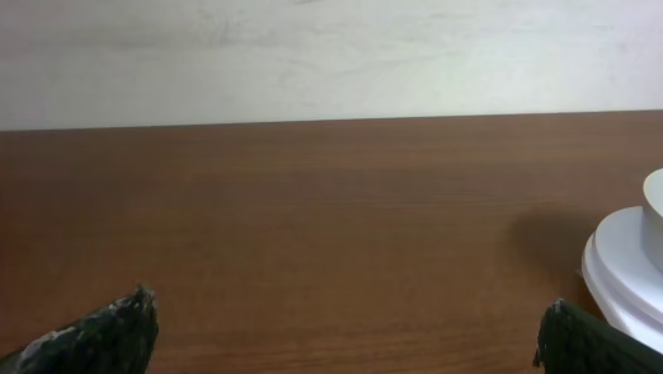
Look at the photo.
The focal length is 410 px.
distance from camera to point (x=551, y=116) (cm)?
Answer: About 60.4 cm
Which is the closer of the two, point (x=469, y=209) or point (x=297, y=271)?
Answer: Point (x=297, y=271)
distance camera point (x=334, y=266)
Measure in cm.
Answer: About 35.9 cm
